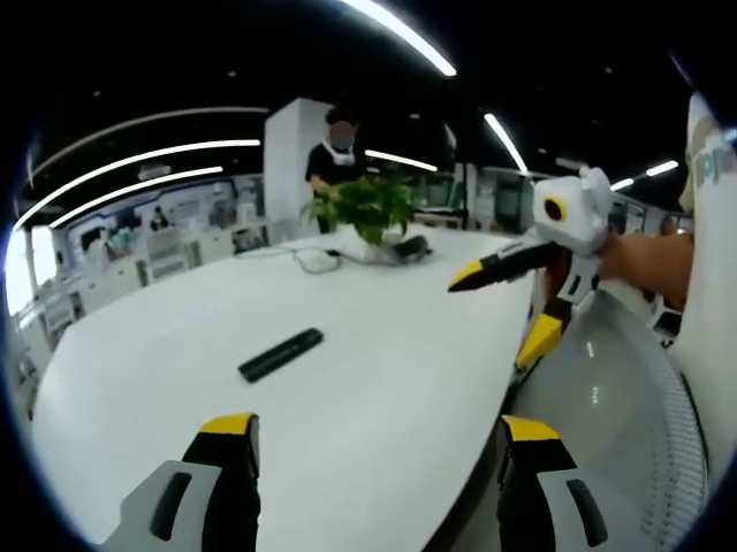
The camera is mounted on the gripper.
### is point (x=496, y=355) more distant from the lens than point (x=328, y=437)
yes

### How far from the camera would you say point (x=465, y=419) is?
roughly 23.9 centimetres

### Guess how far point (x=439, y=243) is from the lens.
roughly 112.3 centimetres

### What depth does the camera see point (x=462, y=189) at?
roughly 178.1 centimetres

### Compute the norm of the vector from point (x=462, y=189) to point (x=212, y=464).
roughly 209.5 centimetres

